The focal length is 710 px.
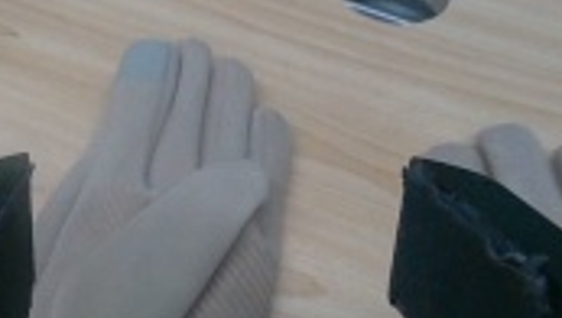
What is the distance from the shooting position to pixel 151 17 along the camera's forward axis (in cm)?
31.9

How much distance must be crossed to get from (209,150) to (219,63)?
56 mm

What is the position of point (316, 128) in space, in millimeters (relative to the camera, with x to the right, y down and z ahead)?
(13, -12, 285)

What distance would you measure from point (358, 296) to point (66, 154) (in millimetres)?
119

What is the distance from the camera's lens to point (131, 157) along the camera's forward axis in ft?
0.796

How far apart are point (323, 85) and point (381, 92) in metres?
0.023

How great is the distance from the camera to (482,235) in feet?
0.276

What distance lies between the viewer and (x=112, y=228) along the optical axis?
0.229 m

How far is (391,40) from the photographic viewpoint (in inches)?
12.72

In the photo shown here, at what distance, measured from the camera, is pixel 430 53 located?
1.049ft

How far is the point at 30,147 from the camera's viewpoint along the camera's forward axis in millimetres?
263

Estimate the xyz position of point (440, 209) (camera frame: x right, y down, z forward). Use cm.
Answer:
(1.9, 0.6, 9.2)

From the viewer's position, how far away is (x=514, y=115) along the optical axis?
30.0 centimetres

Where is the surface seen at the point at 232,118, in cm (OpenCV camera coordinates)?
(-2.0, -1.6, 27.6)

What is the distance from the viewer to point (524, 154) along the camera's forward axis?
0.873 feet

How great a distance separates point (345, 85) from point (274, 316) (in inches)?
4.42

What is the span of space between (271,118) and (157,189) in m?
0.064

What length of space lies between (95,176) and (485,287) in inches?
7.22
